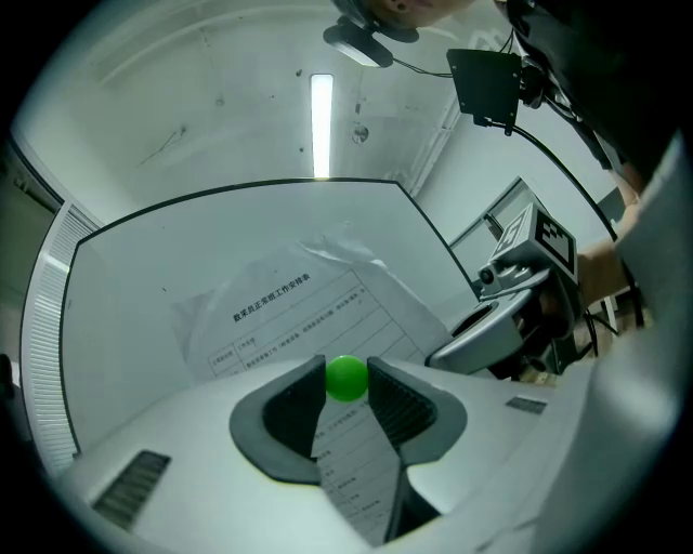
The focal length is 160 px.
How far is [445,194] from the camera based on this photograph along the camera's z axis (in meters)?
2.79

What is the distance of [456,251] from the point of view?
317.5cm

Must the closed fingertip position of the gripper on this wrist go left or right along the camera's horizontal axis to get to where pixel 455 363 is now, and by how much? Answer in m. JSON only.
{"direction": "right", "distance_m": 0.072}

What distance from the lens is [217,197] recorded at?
20.8cm

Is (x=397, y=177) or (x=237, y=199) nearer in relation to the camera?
(x=237, y=199)

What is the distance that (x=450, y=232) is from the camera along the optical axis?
10.069ft

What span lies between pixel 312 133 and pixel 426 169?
7.211 ft

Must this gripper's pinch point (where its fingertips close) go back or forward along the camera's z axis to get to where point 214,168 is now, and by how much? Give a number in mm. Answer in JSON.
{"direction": "forward", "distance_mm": 1581}

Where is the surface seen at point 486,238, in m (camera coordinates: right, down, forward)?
(2.618, -0.717, 2.459)

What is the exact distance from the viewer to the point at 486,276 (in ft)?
0.49

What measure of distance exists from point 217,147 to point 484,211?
4.25 m

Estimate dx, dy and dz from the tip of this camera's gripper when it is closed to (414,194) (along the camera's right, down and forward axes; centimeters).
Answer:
(142.8, -181.2, 299.5)

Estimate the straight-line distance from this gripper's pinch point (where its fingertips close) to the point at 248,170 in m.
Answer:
2.94

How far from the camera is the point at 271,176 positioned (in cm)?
228.6

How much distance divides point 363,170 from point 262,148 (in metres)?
1.84

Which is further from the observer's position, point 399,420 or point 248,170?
point 248,170

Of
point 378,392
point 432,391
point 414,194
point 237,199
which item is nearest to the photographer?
point 432,391

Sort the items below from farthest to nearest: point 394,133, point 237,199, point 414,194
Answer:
1. point 414,194
2. point 394,133
3. point 237,199

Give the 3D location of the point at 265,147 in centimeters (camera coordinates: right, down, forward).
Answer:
(-114.6, -184.3, 182.4)

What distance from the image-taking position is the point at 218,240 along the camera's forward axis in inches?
7.16

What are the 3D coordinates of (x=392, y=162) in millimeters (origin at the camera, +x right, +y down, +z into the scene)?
(942, -2341, 2881)

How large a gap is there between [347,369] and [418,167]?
136.14 inches

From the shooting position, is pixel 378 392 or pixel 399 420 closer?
pixel 399 420

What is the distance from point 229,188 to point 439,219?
12.750ft

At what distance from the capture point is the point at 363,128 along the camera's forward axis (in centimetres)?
199.9

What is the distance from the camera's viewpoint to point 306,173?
2514 millimetres

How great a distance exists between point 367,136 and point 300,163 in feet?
3.97
